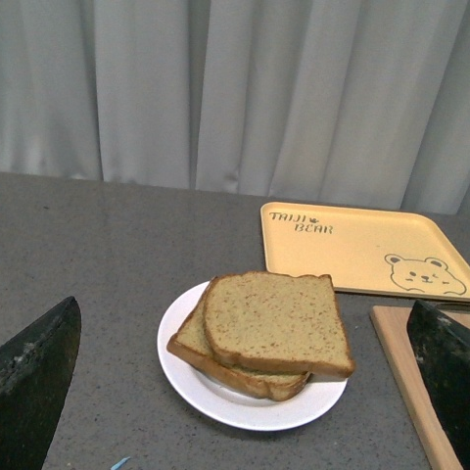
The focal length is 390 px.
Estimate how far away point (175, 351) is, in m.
0.391
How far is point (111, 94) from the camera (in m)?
0.676
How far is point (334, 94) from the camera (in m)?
0.635
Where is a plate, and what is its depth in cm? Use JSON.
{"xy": [230, 406], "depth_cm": 35.5}
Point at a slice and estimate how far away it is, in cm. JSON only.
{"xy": [269, 322], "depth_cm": 38.7}
